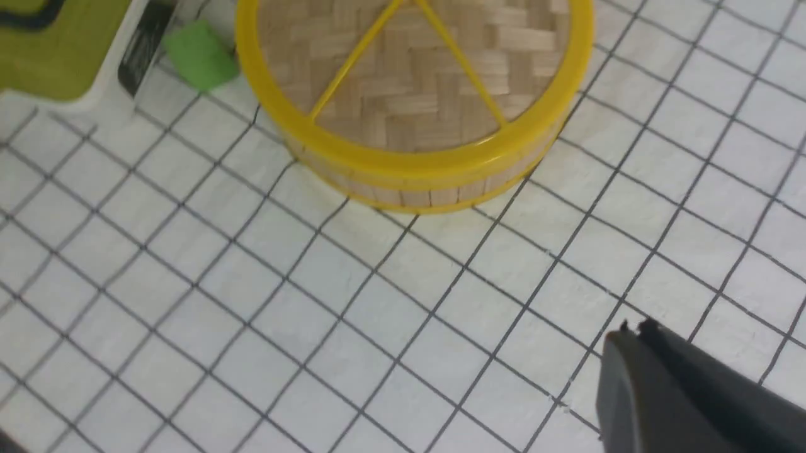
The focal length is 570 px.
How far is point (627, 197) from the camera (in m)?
0.399
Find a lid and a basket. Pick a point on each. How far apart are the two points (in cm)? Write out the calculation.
Lid: pixel (415, 70), depth: about 33.5 cm
Basket: pixel (408, 191), depth: about 35.7 cm
Offset across the image: about 6.9 cm
Depth offset = 35.7 - 33.5 = 2.2 cm
Total distance = sqrt(offset across the image^2 + depth offset^2) = sqrt(6.9^2 + 2.2^2) = 7.2 cm
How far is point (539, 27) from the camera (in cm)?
34.7
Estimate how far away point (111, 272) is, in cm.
40.1
